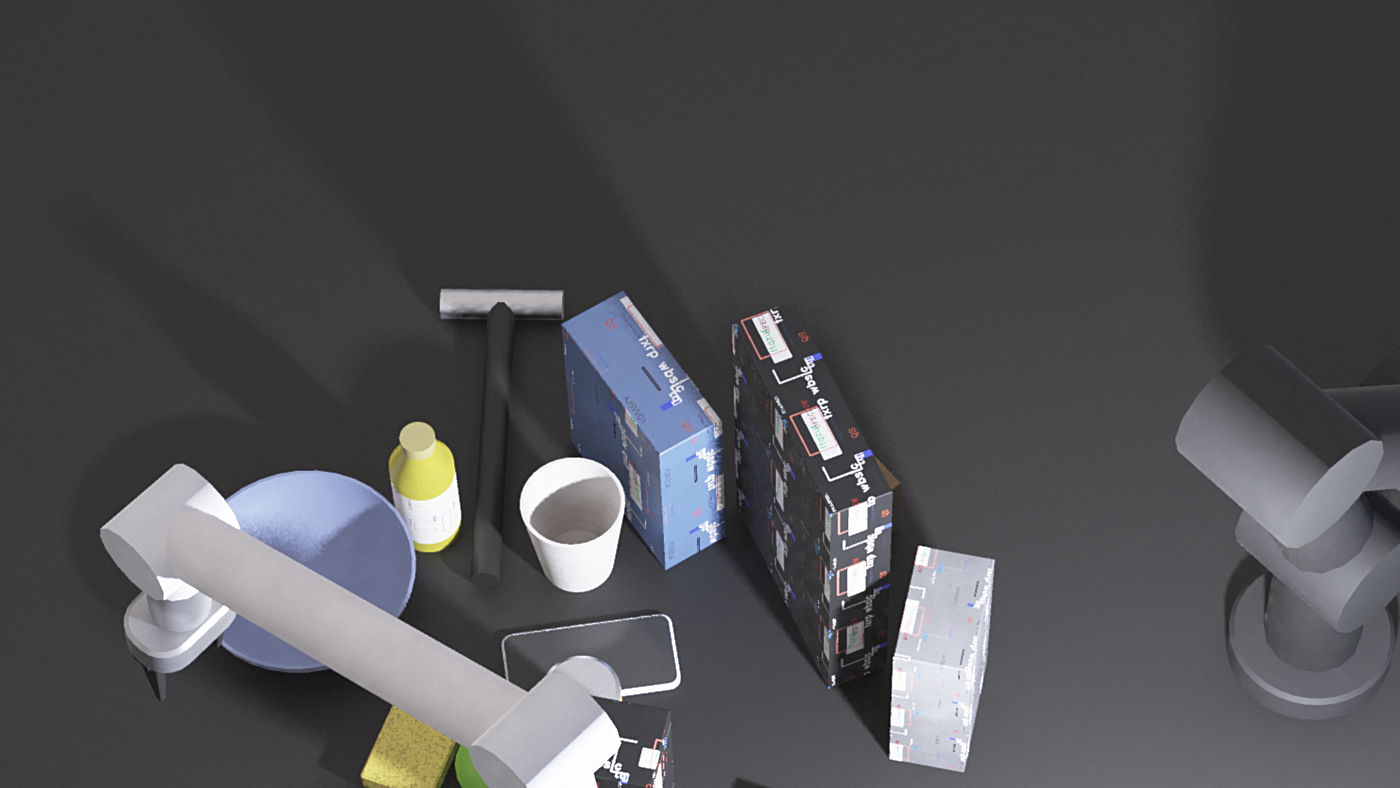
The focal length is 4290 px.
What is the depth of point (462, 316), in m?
3.870
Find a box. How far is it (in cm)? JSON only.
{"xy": [812, 494], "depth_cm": 346.3}
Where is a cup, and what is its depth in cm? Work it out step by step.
Pixel: (574, 521)
Opposite edges: (556, 585), (581, 458)
Size in the image = √((581 - 556)² + (585 - 458)²) = 129 px
Real size ≈ 11.3 cm
Distance from the camera = focal length · real size / size in the image = 4290 · 11.3 / 129 = 375.8 cm
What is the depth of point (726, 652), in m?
3.697
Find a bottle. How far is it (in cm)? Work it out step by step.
Pixel: (425, 488)
Opposite edges: (392, 491), (456, 482)
Size in the image = √((456 - 392)² + (491 - 482)²) = 65 px
Real size ≈ 5.6 cm
Distance from the camera = focal length · real size / size in the image = 4290 · 5.6 / 65 = 369.6 cm
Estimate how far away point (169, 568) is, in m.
3.134
